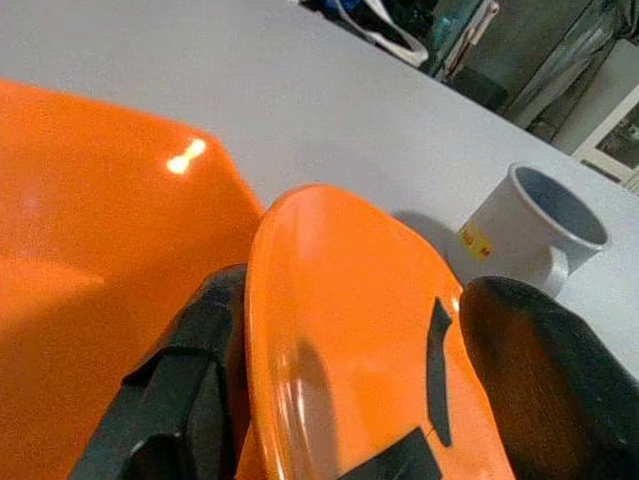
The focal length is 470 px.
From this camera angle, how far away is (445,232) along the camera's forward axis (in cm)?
36.7

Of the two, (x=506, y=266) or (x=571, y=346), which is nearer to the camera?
(x=571, y=346)

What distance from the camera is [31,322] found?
16.9 cm

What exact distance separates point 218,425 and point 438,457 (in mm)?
102

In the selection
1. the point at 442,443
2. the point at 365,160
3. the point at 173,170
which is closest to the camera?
the point at 442,443

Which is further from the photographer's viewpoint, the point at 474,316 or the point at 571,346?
the point at 474,316

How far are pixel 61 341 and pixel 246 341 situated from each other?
0.414 ft

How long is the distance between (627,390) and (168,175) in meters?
0.188

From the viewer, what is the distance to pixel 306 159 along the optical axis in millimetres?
350

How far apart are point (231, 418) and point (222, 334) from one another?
0.53 inches

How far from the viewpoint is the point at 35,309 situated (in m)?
0.173

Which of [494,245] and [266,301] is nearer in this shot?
[266,301]

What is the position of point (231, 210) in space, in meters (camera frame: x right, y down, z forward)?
(-0.036, -0.012, 0.192)

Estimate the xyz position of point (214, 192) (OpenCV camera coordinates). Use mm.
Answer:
(-45, -20, 201)

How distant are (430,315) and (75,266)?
14.5 centimetres

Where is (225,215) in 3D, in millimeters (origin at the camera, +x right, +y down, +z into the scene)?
(-39, -10, 193)

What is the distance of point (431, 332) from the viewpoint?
17.3 cm

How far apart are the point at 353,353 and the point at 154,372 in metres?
0.085

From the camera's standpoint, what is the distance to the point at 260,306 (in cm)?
8.0

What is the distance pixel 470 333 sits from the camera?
100 millimetres

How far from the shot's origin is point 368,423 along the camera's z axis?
0.133 metres

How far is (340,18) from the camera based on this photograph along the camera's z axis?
28.88 inches

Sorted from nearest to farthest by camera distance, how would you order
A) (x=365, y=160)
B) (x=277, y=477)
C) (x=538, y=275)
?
1. (x=277, y=477)
2. (x=538, y=275)
3. (x=365, y=160)
